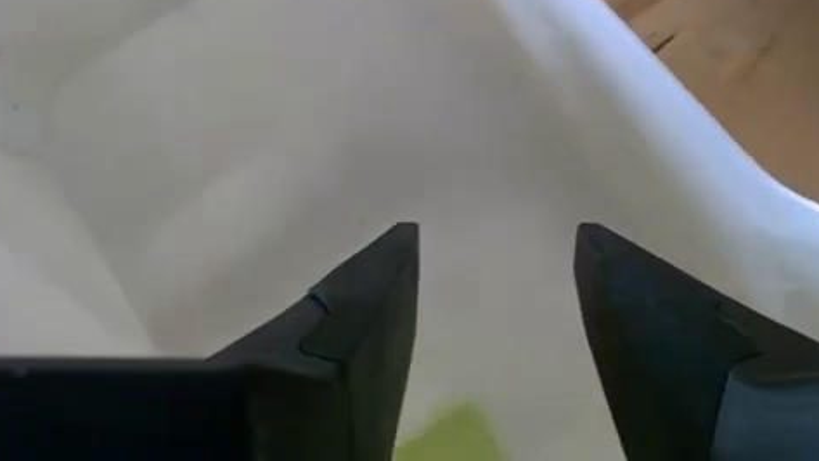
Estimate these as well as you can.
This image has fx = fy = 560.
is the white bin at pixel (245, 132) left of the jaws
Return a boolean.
True
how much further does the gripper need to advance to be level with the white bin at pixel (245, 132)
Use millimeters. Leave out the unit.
57
